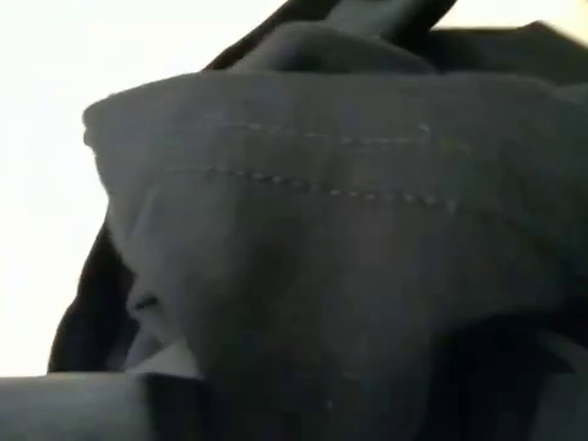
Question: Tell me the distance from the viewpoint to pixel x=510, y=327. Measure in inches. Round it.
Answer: 3in

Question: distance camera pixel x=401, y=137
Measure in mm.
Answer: 79mm

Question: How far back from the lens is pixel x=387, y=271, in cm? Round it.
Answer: 7cm

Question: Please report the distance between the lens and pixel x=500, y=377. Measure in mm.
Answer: 66mm

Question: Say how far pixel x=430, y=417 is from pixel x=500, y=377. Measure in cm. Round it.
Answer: 2cm

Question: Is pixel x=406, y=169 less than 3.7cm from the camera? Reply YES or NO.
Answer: NO

